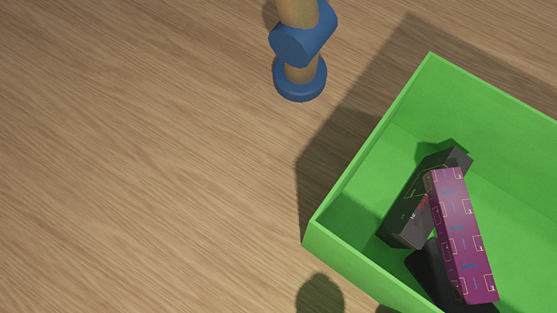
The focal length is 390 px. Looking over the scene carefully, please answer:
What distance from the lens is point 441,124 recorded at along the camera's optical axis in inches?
25.80

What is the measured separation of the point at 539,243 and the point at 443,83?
34.1 cm

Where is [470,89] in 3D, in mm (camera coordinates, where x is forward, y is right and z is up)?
(549, 274, 95)

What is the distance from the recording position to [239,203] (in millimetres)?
696

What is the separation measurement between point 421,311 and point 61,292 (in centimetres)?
56.7

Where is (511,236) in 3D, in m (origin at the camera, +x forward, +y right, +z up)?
(0.667, 0.403, -0.139)

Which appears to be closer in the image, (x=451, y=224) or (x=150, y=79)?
(x=451, y=224)

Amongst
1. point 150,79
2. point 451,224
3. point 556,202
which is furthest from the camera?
point 150,79

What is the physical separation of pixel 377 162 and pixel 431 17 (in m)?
0.365

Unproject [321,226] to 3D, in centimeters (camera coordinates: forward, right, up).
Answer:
(46.0, 5.1, -8.3)

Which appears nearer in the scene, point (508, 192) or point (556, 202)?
point (556, 202)

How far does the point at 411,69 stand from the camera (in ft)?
2.596

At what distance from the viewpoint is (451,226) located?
54.4cm

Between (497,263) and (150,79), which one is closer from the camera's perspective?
(497,263)

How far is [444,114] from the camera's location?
628 mm

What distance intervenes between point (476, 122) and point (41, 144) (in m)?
0.774

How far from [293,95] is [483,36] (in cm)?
43.7

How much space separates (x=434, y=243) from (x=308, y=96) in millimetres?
347

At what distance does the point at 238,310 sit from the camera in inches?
24.93

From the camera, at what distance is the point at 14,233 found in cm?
68.1

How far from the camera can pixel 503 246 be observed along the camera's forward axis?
66.2 cm

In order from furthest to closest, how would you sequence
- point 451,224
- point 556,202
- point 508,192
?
point 508,192
point 556,202
point 451,224

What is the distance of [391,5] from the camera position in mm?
849
